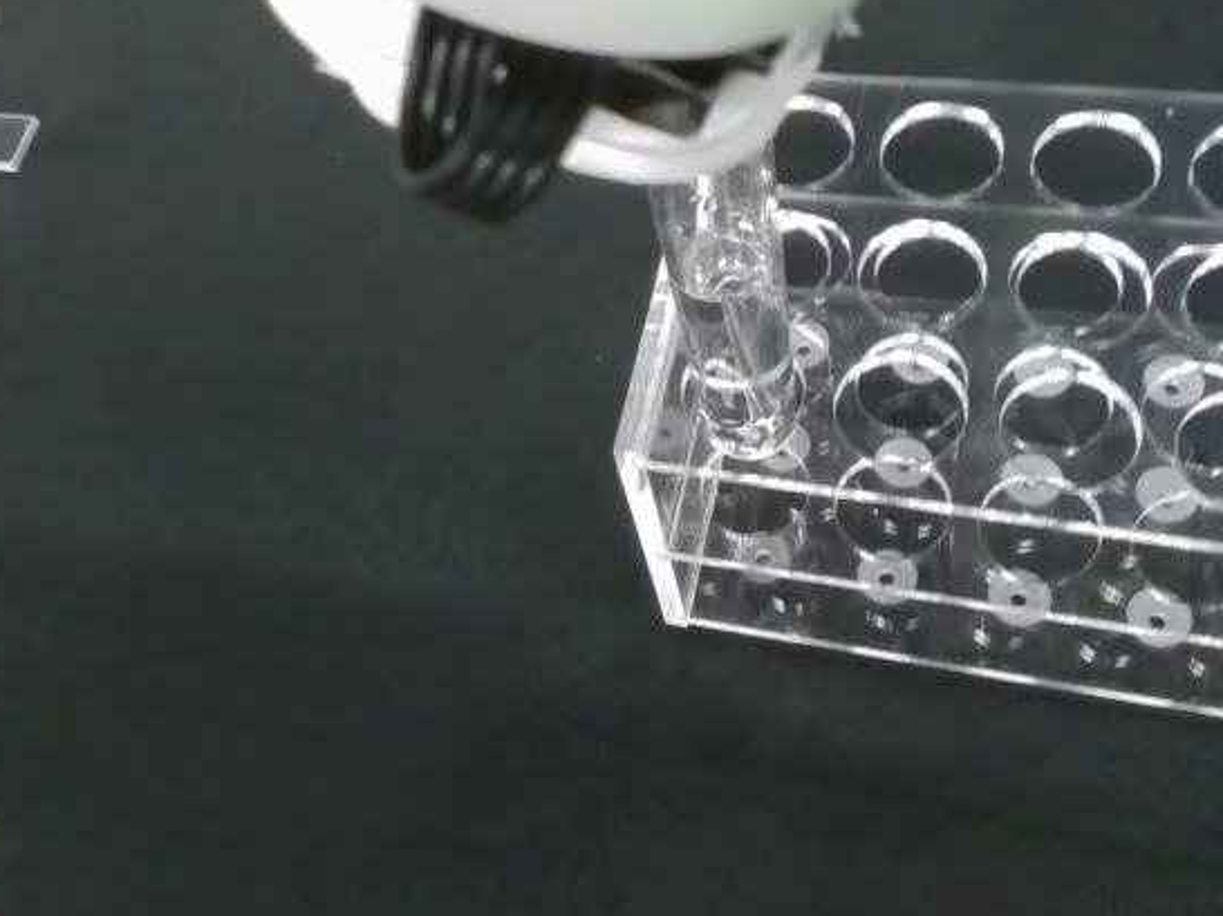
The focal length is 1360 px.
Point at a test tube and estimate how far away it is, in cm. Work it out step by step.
Pixel: (735, 319)
Endpoints: (679, 310), (784, 297)
Size in the image = sqrt((784 - 679)^2 + (310 - 297)^2) = 106 px
Actual size ≈ 1.7 cm
Depth = focal length * actual size / size in the image = 1360 * 1.7 / 106 = 21.8 cm
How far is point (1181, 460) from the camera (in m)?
0.248
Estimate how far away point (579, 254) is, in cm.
32.5
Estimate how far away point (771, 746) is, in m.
0.261
